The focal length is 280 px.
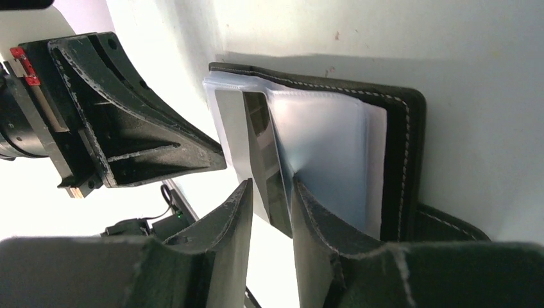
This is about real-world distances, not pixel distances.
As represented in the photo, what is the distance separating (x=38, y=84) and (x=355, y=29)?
16.9 cm

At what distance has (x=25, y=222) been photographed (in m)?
0.65

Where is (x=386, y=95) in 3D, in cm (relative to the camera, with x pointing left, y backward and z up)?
(-3.4, -8.5, 1.8)

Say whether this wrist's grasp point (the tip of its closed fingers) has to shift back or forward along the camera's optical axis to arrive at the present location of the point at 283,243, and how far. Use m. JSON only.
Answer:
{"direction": "forward", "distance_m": 0.057}

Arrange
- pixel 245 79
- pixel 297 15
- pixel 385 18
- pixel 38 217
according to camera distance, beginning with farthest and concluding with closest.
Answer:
pixel 38 217 → pixel 245 79 → pixel 297 15 → pixel 385 18

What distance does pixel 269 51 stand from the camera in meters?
0.14

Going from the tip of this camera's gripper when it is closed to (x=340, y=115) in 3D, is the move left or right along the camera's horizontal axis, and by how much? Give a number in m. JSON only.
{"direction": "right", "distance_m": 0.026}

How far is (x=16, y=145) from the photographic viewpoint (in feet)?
0.61

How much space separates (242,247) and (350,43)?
0.264ft

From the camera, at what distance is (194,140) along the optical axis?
19.1 cm

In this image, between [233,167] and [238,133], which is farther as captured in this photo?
[233,167]

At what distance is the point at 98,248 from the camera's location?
0.106 ft

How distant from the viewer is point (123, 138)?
0.19 meters

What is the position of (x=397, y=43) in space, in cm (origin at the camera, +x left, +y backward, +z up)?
(-3.8, -8.4, 3.4)

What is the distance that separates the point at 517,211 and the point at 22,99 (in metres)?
0.23

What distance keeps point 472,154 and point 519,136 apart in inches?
0.46

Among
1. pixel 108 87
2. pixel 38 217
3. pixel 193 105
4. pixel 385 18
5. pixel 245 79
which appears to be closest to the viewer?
pixel 385 18

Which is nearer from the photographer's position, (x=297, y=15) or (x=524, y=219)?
(x=524, y=219)

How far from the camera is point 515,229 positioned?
7.4 cm

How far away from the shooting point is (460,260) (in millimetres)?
32

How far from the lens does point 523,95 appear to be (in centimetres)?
6.3

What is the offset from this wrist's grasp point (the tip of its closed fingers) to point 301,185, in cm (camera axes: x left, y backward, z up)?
(-1.4, 2.1, 0.2)

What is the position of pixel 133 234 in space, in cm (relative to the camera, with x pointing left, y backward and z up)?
(24.3, -47.2, -13.8)

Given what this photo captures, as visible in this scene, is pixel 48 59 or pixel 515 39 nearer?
pixel 515 39

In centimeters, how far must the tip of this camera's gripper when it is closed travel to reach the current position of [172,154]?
8.7

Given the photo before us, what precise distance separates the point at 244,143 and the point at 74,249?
13.4 cm
